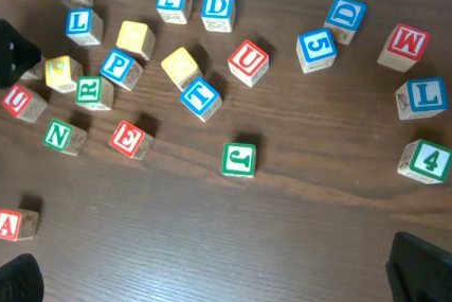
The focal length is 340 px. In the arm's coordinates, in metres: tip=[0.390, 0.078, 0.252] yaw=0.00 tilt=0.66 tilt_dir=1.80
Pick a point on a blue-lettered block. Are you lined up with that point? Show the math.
Blue-lettered block: pixel (315, 47)
Spot straight below the gripper: (248, 234)
Offset right in the picture ~ 0.071 m
Offset up in the picture ~ 0.177 m
Picture right, in the arm's axes = (cos(yaw), sin(yaw)) = (cos(0.00), sin(0.00)) = (1.000, 0.000)
Picture up, in the arm's axes = (-sin(yaw), cos(yaw)) = (0.000, 1.000)
Move = offset right * picture right + offset up * picture up = 0.071 * (1.000, 0.000) + 0.177 * (0.000, 1.000) = (0.071, 0.177) m
Target = tip + move = (0.390, 0.078) + (0.071, 0.177) = (0.461, 0.255) m
Length of the move = sqrt(0.071**2 + 0.177**2) = 0.191 m
Lined up (within 0.02 m)? 0.191 >= 0.02, so no
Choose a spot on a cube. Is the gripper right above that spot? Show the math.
Cube: pixel (426, 160)
Spot straight below the gripper: (248, 234)
Offset right in the picture ~ 0.157 m
Offset up in the picture ~ 0.065 m
Picture right, in the arm's axes = (cos(yaw), sin(yaw)) = (cos(0.00), sin(0.00)) = (1.000, 0.000)
Picture up, in the arm's axes = (-sin(yaw), cos(yaw)) = (0.000, 1.000)
Move = offset right * picture right + offset up * picture up = 0.157 * (1.000, 0.000) + 0.065 * (0.000, 1.000) = (0.157, 0.065) m
Target = tip + move = (0.390, 0.078) + (0.157, 0.065) = (0.547, 0.143) m
Length of the move = sqrt(0.157**2 + 0.065**2) = 0.170 m
Lined up (within 0.02 m)? 0.170 >= 0.02, so no
